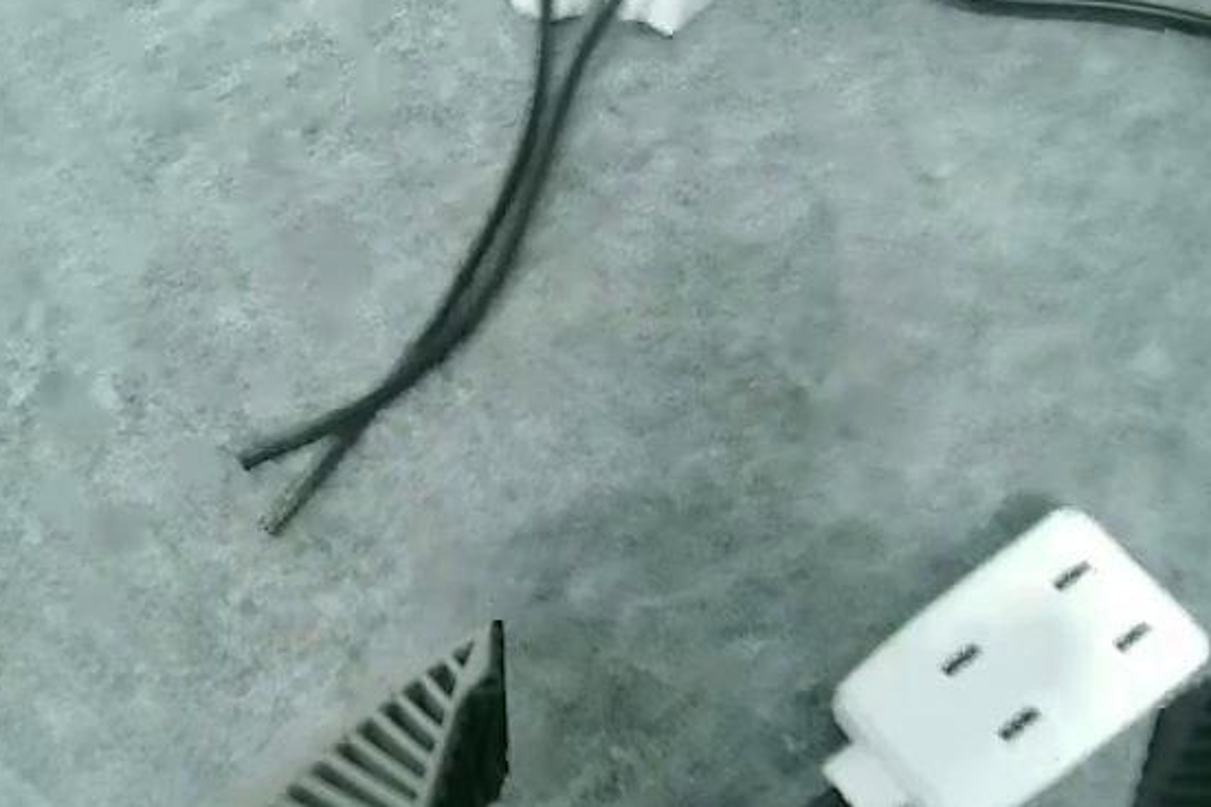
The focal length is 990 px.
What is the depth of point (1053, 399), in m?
0.185
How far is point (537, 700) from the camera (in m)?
0.176
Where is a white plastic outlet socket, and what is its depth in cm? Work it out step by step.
Location: (1058, 643)
Opposite edges: (851, 800), (1148, 577)
Size in pixels = √((1148 − 851)² + (800 − 577)²) = 371 px
True size ≈ 5.6 cm
Distance = focal length × true size ÷ size in pixels = 990 × 5.6 ÷ 371 = 14.9 cm
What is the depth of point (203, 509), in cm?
19.6
